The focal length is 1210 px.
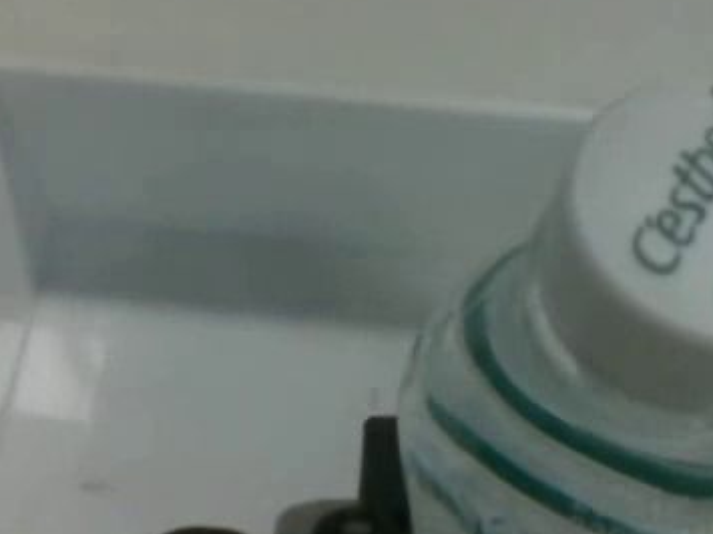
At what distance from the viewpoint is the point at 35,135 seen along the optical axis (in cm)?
31.7

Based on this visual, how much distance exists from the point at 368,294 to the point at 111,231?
0.252 ft

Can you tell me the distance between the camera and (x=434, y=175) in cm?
32.0

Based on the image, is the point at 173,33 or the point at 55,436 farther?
the point at 173,33

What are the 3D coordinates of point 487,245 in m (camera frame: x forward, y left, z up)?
(0.346, -0.037, 0.006)

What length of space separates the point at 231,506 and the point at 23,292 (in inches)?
3.28

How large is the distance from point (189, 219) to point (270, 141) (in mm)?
47

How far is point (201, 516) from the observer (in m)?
0.323

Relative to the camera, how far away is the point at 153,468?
1.083 feet

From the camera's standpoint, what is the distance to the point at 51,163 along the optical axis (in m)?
0.328

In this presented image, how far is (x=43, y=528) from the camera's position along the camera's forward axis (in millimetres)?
324

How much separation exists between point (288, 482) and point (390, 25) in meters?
0.155

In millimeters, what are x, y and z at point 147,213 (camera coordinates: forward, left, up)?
(348, 60, 15)

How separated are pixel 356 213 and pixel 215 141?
0.153ft

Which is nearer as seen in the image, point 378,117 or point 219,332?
point 378,117

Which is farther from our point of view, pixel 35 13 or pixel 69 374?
pixel 35 13

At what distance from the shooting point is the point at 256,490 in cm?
32.7

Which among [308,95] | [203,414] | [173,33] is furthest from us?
[173,33]

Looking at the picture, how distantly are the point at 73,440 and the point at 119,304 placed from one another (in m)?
0.041

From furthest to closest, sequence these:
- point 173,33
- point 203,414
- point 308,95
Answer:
point 173,33, point 203,414, point 308,95

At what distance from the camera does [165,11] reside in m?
0.398

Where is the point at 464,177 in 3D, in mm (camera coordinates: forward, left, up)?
(320, -29, 24)

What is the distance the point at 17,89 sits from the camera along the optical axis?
30.1 cm
